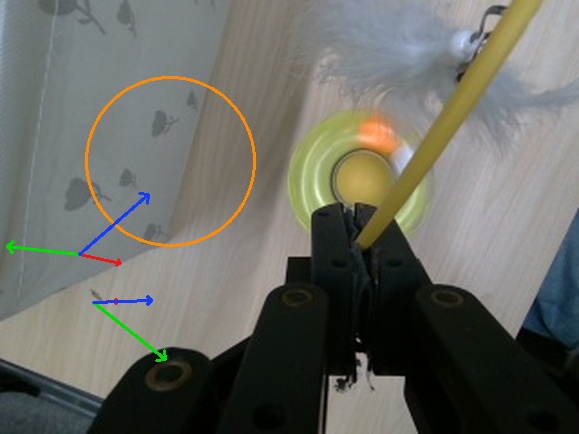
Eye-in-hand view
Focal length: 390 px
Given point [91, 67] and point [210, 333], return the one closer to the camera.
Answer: point [91, 67]
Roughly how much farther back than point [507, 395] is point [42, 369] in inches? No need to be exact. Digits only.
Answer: 15
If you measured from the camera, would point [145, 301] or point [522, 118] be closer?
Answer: point [522, 118]
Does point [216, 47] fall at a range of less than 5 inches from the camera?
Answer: nope
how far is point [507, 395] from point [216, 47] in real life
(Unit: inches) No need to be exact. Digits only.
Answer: 13
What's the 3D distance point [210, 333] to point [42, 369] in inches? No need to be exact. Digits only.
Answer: 8
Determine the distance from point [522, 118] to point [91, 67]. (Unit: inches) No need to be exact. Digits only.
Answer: 12
